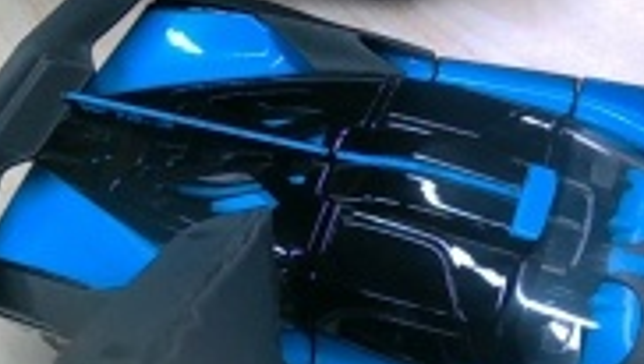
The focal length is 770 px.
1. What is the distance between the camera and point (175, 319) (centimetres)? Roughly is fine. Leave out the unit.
7
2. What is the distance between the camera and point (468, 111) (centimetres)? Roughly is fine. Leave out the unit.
11
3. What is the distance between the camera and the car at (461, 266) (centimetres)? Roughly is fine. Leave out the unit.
10
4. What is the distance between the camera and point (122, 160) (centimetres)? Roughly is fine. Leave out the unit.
13
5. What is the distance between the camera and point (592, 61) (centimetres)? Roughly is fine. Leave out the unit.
15
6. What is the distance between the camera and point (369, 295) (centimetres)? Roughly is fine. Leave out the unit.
10
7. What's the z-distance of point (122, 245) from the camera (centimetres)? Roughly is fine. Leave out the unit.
12
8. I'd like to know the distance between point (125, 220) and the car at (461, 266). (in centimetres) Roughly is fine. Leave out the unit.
5
